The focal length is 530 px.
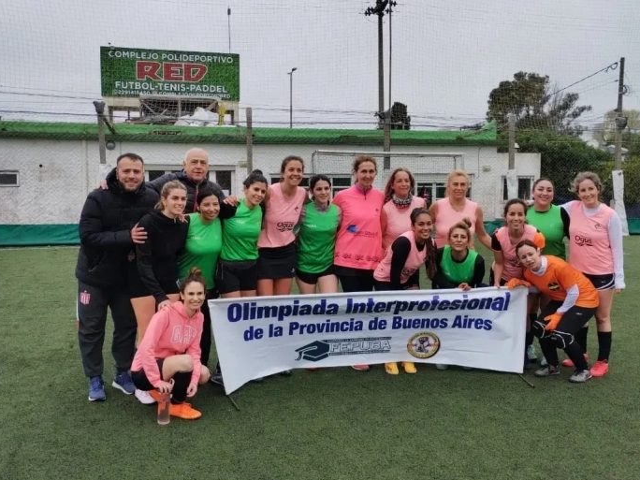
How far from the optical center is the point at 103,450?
283 centimetres

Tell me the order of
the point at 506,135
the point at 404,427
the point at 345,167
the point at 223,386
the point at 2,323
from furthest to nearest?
the point at 506,135 → the point at 345,167 → the point at 2,323 → the point at 223,386 → the point at 404,427

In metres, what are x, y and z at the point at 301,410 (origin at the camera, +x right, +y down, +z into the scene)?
(-0.11, 1.05, 3.31)

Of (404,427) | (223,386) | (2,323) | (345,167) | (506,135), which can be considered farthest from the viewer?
(506,135)

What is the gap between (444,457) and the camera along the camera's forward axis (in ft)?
8.88

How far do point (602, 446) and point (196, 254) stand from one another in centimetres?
259

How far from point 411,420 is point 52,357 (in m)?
2.98

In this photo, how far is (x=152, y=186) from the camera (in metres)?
3.67

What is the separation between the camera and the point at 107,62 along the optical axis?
18.8 metres

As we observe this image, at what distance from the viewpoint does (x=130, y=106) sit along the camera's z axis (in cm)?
1865

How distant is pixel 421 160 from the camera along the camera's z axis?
15150mm

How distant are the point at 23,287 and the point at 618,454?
7.11m

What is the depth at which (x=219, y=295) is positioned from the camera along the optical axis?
3783 millimetres

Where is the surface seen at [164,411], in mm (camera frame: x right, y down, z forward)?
(-904, 994, 3144)

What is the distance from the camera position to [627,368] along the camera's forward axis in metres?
4.02

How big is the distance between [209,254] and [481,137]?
1424 centimetres

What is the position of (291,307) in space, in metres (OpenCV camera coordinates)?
(-0.19, 0.46, 3.69)

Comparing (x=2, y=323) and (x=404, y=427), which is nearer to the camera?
(x=404, y=427)

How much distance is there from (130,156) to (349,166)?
34.7 ft

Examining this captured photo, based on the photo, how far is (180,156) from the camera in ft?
47.7

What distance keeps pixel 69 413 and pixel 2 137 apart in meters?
12.8

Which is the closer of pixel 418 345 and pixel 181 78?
pixel 418 345

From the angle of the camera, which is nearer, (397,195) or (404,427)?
(404,427)
